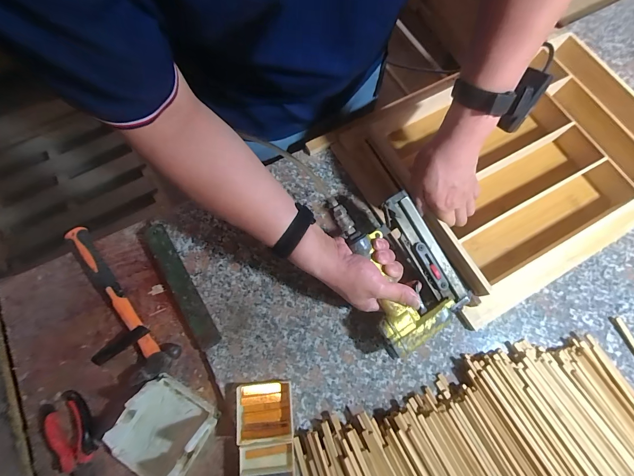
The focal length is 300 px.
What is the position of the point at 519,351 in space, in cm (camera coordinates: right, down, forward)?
(29.9, 16.8, 43.7)

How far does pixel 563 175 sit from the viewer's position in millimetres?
516

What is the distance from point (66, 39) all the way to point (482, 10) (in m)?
0.37

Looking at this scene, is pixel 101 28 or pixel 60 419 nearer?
pixel 101 28

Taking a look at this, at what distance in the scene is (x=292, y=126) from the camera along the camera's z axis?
1.720 feet

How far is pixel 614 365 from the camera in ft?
1.43

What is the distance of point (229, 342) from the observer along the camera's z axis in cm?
44.3

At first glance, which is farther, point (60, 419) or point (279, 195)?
point (60, 419)

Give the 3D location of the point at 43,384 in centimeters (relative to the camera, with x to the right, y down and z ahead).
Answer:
(-40.6, 21.8, 43.9)

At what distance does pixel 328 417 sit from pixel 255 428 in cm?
10.2

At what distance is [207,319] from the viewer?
17.79 inches

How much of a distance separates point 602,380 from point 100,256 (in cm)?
78.9

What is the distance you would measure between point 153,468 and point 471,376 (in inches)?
17.80

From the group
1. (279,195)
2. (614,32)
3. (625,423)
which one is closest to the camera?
(279,195)

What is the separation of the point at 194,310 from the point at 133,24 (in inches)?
14.33

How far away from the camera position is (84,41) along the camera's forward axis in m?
0.19

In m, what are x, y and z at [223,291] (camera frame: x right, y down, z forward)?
(-0.147, 0.084, 0.466)

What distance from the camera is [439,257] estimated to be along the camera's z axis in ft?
1.37

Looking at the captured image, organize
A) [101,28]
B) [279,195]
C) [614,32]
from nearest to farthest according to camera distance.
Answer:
[101,28]
[279,195]
[614,32]

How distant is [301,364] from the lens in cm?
43.6

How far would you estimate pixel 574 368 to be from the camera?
41.9 centimetres

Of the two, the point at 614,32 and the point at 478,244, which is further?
the point at 614,32

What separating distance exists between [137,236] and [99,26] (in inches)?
14.69
